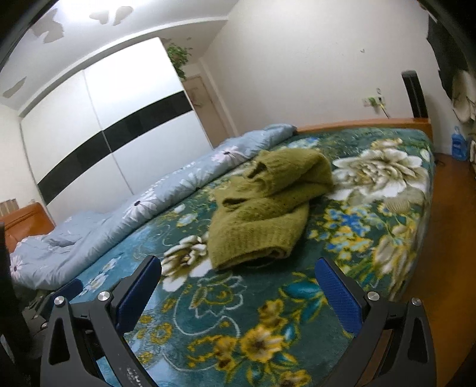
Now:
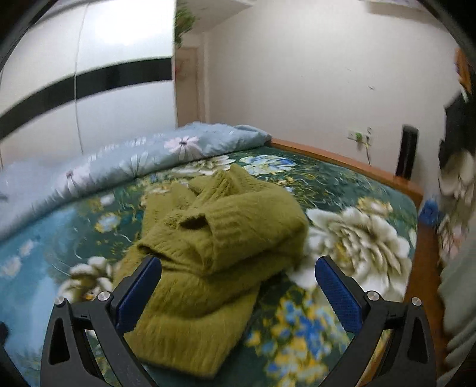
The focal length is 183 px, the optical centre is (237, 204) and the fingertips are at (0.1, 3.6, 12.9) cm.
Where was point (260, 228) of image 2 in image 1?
[293, 161]
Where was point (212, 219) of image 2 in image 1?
[264, 161]
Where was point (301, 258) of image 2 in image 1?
[333, 186]
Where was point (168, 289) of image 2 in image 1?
[249, 207]
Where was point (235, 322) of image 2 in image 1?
[296, 218]
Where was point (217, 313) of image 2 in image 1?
[283, 215]
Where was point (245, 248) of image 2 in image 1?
[288, 173]
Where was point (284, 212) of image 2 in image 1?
[306, 153]
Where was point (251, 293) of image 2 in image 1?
[303, 205]
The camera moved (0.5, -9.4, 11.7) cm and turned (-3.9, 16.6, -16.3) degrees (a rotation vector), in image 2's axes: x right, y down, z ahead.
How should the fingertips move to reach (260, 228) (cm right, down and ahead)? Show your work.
Match in image 1: (293, 161)
Lens distortion: small
With the camera's turn undone = (293, 161) rotated by (3.9, -16.6, 16.3) degrees = (250, 160)
Parallax in y = 160 - 228 = -68 px
Pixels from centre = 160 - 204 = -44 px
Depth = (focal length * move down - pixels from centre * move ahead) / parallax = (183 * (-9.4) - (-44) * 11.7) / (-68) = (-1720.2 - (-514.8)) / (-68) = -1205.4 / (-68) = 17.7 cm
Right of the camera = (x - centre x) * depth / focal length = (260 - 237) * 17.7 / 183 = 2.2 cm
Down from the camera = (y - centre y) * depth / focal length = (228 - 204) * 17.7 / 183 = 2.3 cm
From the fingertips = (right, down, depth) - fingertips = (2.2, 2.3, 17.7) - (0.1, 3.6, 12.9) = (2.1, -1.3, 4.8) cm
Between the fingers? no
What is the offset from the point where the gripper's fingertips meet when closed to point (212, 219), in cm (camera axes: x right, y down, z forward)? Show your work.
Match in image 1: (264, 161)
Lens distortion: small
With the camera's turn undone = (264, 161) rotated by (3.9, -16.6, 16.3) degrees = (224, 150)
Parallax in y = 150 - 219 = -69 px
Pixels from centre = 150 - 204 = -54 px
Depth = (focal length * move down - pixels from centre * move ahead) / parallax = (183 * (-9.4) - (-54) * 11.7) / (-69) = (-1720.2 - (-631.8)) / (-69) = -1088.4 / (-69) = 15.8 cm
Right of the camera = (x - centre x) * depth / focal length = (212 - 237) * 15.8 / 183 = -2.2 cm
Down from the camera = (y - centre y) * depth / focal length = (219 - 204) * 15.8 / 183 = 1.3 cm
From the fingertips = (right, down, depth) - fingertips = (-2.2, 1.3, 15.8) - (0.1, 3.6, 12.9) = (-2.3, -2.3, 2.9) cm
Between the fingers? no
